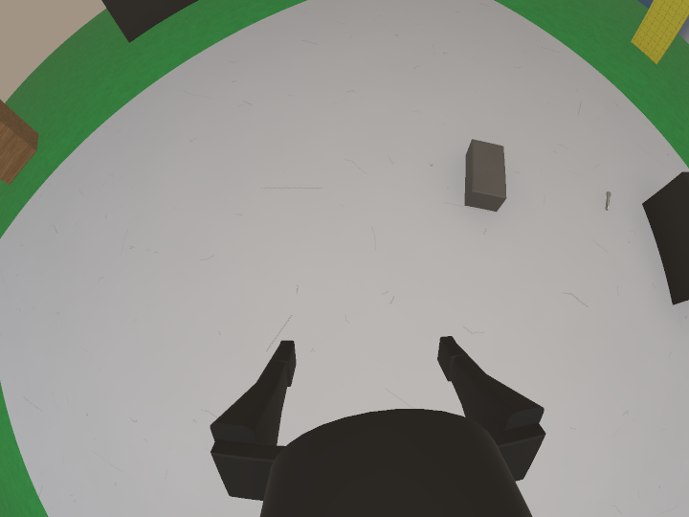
range to the surface at column 391, row 191 (centimetres): 21.4
the block near column 485, row 176 observed depth (centimetres): 18.9
distance between the bolt near column 608, row 200 and the surface at column 394, row 72 (centimetres): 22.0
